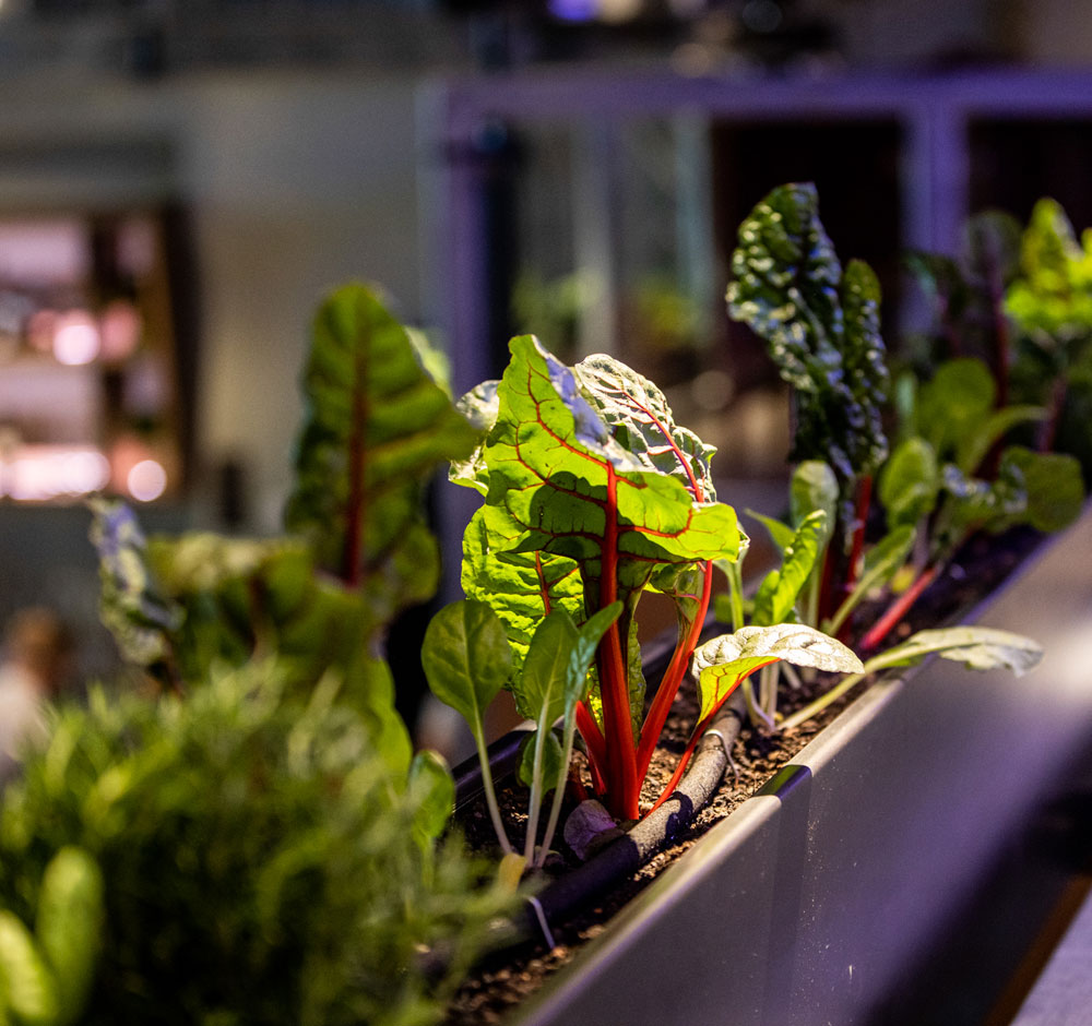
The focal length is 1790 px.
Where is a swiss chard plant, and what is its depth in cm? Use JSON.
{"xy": [853, 438], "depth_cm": 93.7}
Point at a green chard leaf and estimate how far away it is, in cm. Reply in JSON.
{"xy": [586, 497], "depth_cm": 71.0}
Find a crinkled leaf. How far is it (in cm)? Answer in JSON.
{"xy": [370, 452], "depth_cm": 63.0}
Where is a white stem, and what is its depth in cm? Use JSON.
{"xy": [558, 788], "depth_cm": 72.5}
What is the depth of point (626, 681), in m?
0.769
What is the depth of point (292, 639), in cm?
59.2
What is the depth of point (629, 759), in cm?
75.3
